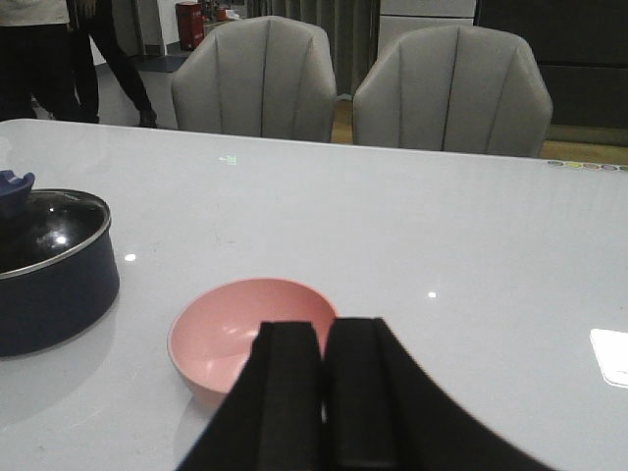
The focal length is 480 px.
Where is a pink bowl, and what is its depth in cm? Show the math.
Location: (212, 336)
Edges: (175, 367), (318, 293)
Size in the image = √((318 − 175)² + (367 − 293)²) = 161 px
True size ≈ 12.8 cm
Depth = focal length × true size ÷ size in the image = 480 × 12.8 ÷ 161 = 38.2 cm
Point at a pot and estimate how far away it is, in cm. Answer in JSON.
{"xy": [60, 280], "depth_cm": 41.7}
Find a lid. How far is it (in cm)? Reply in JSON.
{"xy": [57, 223], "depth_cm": 45.6}
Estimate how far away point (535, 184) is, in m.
0.752
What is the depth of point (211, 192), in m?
0.736
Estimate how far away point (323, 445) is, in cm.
8.1
